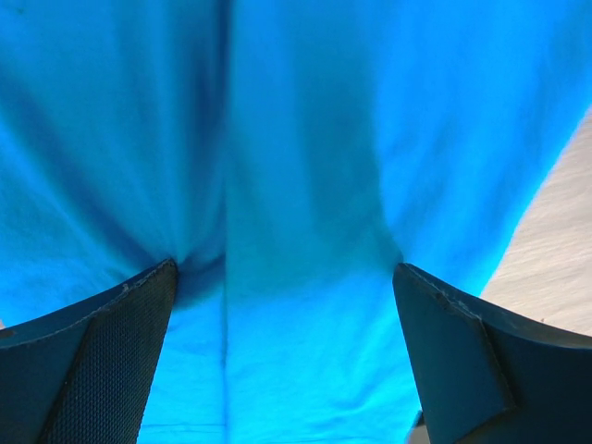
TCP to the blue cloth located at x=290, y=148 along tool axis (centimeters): 2
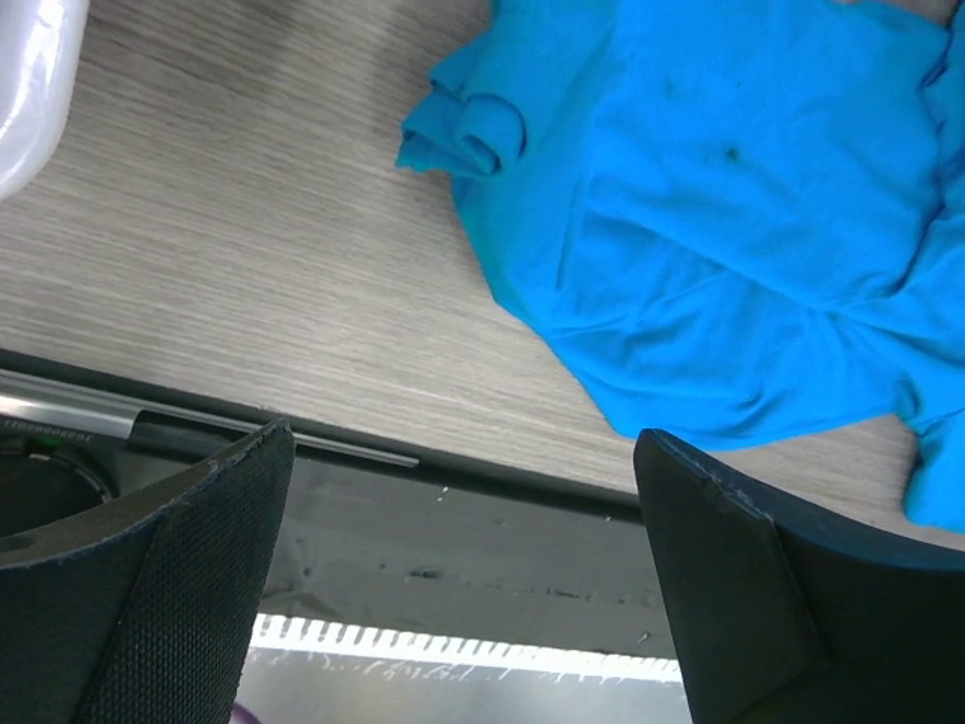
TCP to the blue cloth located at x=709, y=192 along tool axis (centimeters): 16
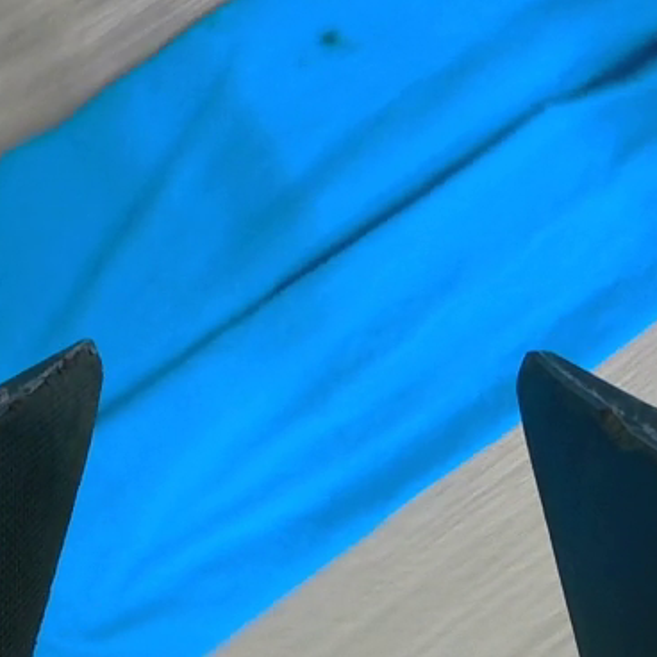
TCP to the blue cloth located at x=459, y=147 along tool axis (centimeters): 14
